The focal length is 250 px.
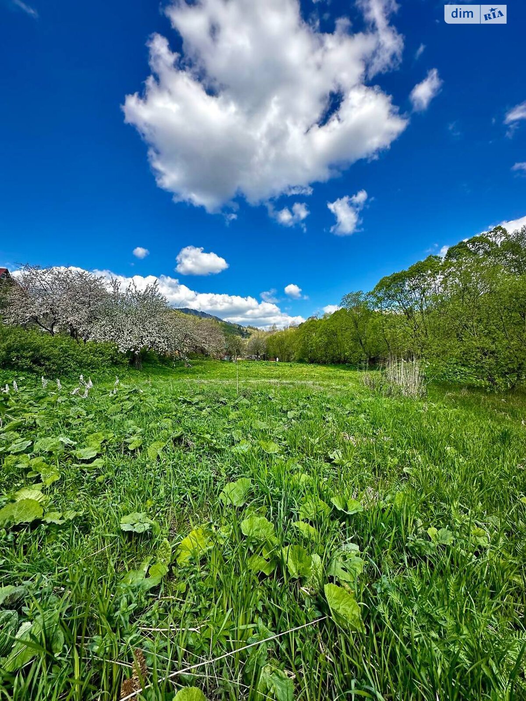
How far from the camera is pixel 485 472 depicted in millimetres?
2830

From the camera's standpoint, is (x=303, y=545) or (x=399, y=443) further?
(x=399, y=443)

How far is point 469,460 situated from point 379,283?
956 inches

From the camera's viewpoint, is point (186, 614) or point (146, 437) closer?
point (186, 614)

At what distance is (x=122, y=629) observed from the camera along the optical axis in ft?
4.13

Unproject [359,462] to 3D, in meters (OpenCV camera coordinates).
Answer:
(1.19, 1.38, 3.07)

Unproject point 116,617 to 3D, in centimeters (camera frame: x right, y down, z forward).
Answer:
(-75, 137, 128)

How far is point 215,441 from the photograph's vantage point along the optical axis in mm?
3480

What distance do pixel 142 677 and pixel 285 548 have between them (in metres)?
0.91

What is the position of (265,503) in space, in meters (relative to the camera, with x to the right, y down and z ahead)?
(0.02, 1.40, 2.27)

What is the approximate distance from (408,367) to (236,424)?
379 inches

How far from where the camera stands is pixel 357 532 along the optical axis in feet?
6.32

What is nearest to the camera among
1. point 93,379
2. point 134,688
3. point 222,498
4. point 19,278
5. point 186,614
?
point 134,688

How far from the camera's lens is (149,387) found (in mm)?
8086

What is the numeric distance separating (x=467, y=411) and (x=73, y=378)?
14916mm

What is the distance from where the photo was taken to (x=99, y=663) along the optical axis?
112 cm

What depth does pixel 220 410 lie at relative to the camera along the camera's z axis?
527 centimetres

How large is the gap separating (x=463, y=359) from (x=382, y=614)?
35.3ft

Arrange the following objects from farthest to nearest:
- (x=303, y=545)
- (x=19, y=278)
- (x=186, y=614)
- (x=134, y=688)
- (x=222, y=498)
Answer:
(x=19, y=278)
(x=222, y=498)
(x=303, y=545)
(x=186, y=614)
(x=134, y=688)

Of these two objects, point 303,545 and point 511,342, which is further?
point 511,342

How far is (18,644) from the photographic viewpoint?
1090 mm

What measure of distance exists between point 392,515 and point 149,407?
4.66 metres

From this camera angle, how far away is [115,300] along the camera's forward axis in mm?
19969
